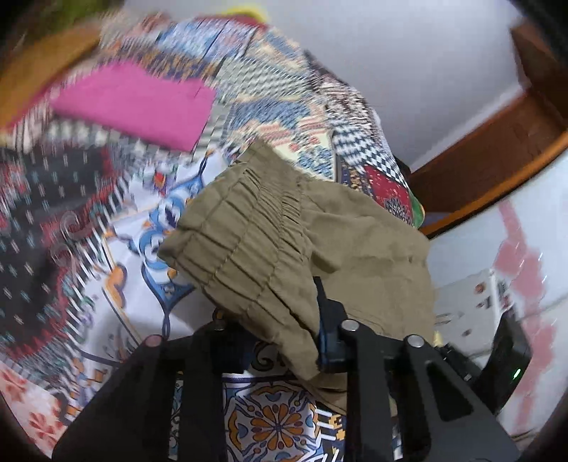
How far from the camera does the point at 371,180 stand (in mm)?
363

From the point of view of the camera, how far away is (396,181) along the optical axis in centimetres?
42.2

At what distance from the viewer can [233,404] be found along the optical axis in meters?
0.096

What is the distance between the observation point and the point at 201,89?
27.7 cm

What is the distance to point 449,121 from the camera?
1.459 meters

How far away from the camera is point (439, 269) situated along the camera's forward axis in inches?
43.85

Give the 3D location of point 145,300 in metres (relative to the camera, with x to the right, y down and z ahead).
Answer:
(-0.095, 0.048, 0.120)

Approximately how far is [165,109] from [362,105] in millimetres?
504

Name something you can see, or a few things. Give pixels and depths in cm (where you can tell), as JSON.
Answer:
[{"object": "bed cover", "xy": [89, 231]}, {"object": "folded pink garment", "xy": [142, 103], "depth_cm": 20.5}, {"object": "gathered waistband", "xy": [249, 231]}]

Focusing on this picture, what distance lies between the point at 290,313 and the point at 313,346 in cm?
1.8

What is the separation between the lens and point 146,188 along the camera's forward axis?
0.173m

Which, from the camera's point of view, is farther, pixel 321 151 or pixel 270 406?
pixel 321 151

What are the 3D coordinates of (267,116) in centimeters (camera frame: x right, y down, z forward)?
(-2.2, -14.6, 25.7)

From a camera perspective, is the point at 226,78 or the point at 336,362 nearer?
the point at 336,362

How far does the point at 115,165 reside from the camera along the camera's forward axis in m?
0.159

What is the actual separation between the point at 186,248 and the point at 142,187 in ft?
0.456

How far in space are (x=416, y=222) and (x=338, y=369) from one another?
1.538 ft

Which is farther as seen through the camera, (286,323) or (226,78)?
(226,78)
